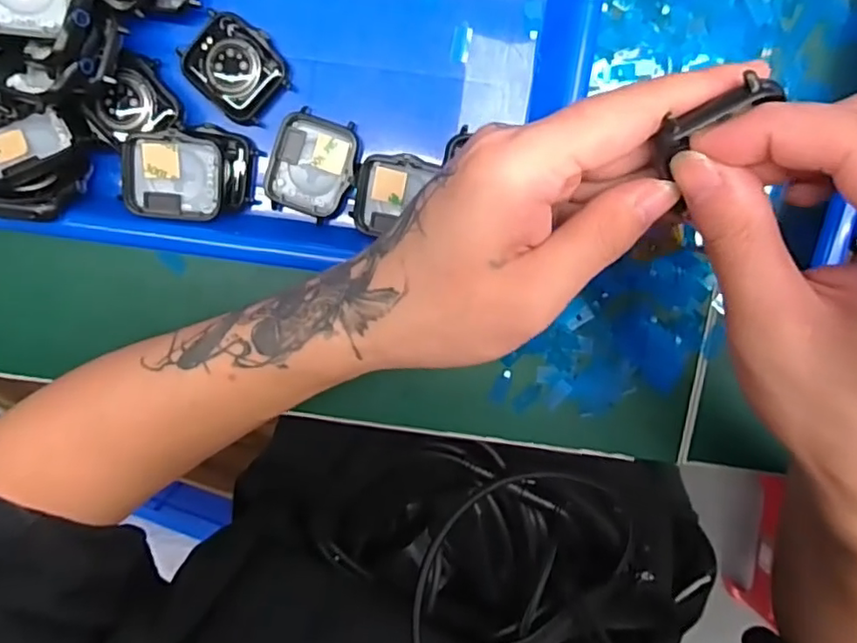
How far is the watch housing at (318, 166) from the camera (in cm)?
28.3
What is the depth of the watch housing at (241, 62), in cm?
27.5
